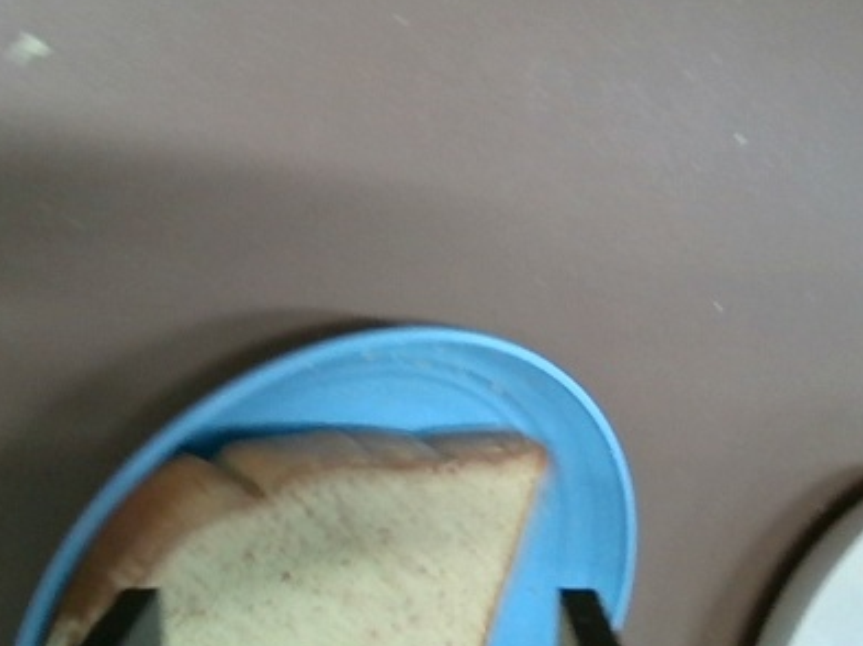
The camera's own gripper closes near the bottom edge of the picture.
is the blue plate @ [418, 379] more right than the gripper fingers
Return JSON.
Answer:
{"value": true}
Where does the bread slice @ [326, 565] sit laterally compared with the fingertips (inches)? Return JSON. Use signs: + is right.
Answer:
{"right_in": -0.5}
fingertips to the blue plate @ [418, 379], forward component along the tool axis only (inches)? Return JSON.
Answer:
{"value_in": 3.5}
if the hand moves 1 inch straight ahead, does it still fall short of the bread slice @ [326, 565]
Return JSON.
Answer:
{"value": true}
